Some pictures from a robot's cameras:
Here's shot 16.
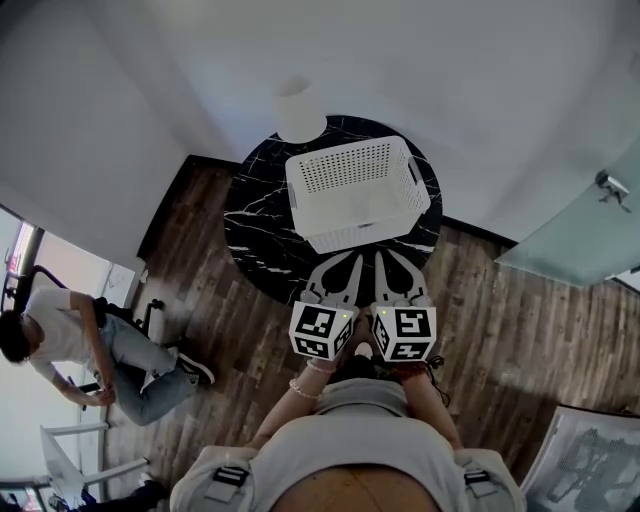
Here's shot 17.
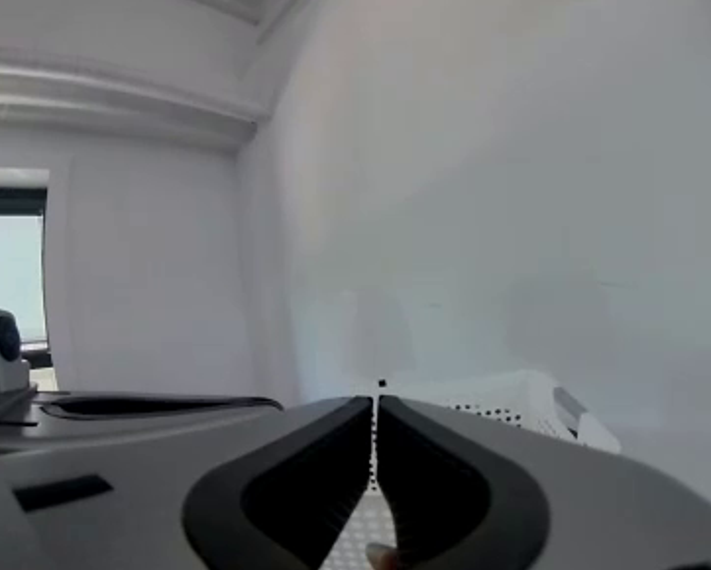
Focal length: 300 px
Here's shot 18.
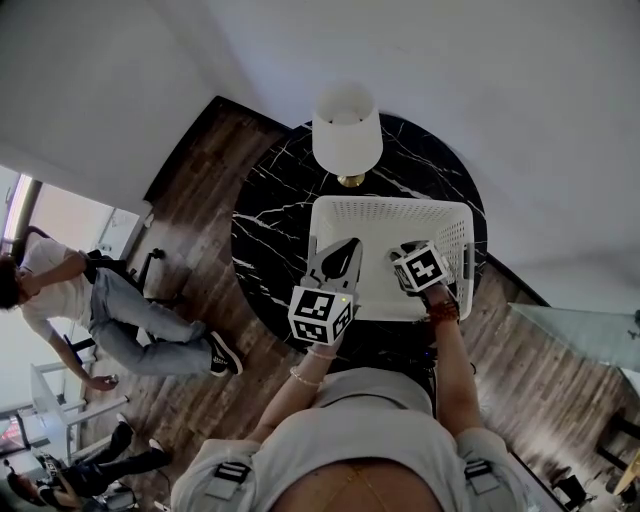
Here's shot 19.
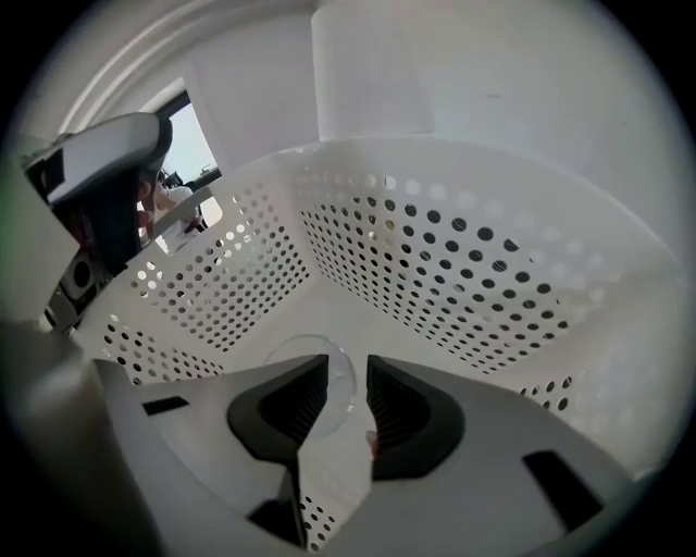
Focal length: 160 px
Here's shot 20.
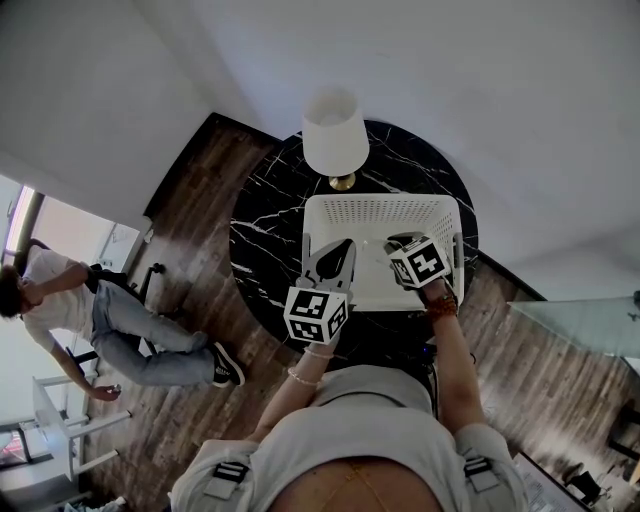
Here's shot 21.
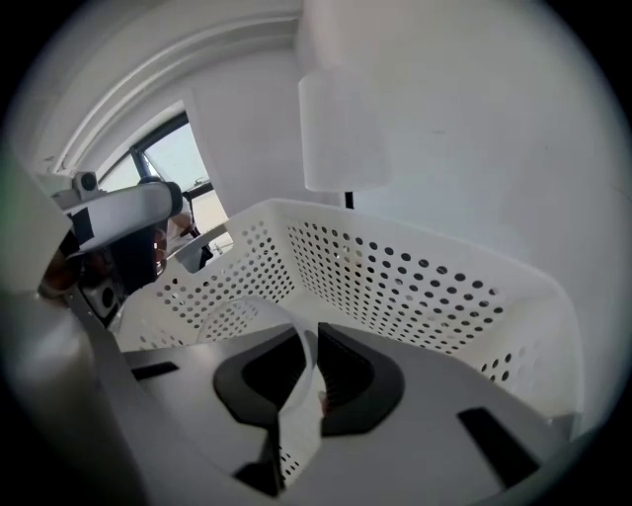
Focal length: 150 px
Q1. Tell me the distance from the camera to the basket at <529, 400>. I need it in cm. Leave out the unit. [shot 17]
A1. 42.7

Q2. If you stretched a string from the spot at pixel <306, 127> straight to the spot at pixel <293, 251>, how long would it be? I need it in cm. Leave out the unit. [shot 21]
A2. 20.3

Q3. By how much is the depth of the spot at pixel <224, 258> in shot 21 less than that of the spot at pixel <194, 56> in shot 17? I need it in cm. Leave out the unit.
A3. 129.2

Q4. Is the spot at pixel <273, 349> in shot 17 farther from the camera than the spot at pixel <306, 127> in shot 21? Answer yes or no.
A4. yes

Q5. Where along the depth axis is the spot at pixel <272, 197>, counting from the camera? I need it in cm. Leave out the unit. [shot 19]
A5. 18.6

